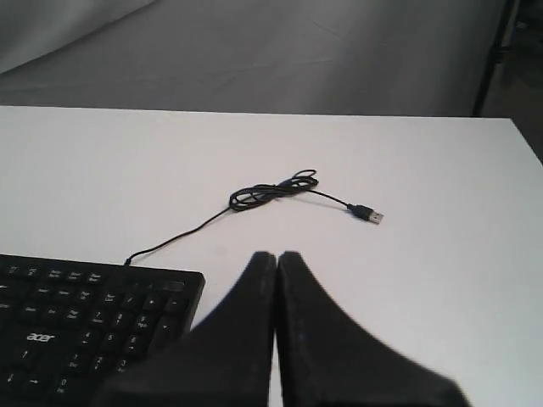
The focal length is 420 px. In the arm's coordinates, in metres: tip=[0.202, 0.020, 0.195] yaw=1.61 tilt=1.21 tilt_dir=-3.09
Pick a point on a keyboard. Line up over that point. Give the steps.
Keyboard: pixel (80, 322)
Spot straight below the gripper: below the picture
Offset right in the picture ≈ -0.162 m
Offset up in the picture ≈ 0.120 m
Picture right, in the arm's axes = (cos(yaw), sin(yaw)) = (cos(1.61), sin(1.61)) = (-0.039, 0.999)
Picture up, in the arm's axes = (-sin(yaw), cos(yaw)) = (-0.999, -0.039)
Move = offset right · picture right + offset up · picture up = -0.162 · (-0.039, 0.999) + 0.120 · (-0.999, -0.039) = (-0.114, -0.167) m
Target = tip + move = (0.202, 0.020) + (-0.114, -0.167) = (0.088, -0.147) m
Distance to move = √((-0.114)² + (-0.167)²) = 0.202 m
Lined up before the move (within 0.02 m)? 0.202 ≥ 0.02, so no
